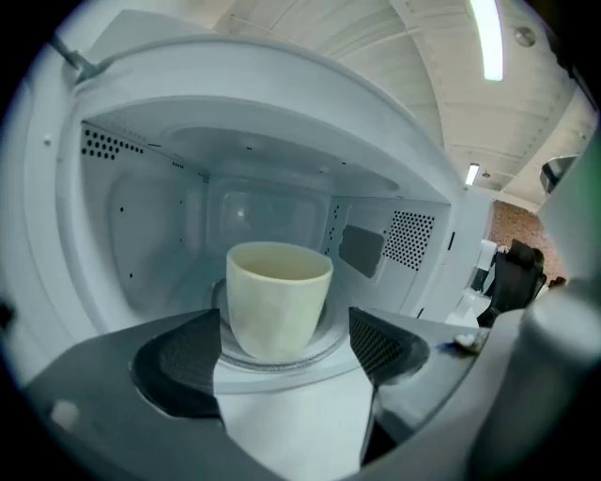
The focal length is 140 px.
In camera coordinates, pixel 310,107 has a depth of 7.9 cm.
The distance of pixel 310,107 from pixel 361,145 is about 5.5 cm.
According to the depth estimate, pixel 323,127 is 9.2 cm from the camera.
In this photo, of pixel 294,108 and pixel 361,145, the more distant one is pixel 361,145.
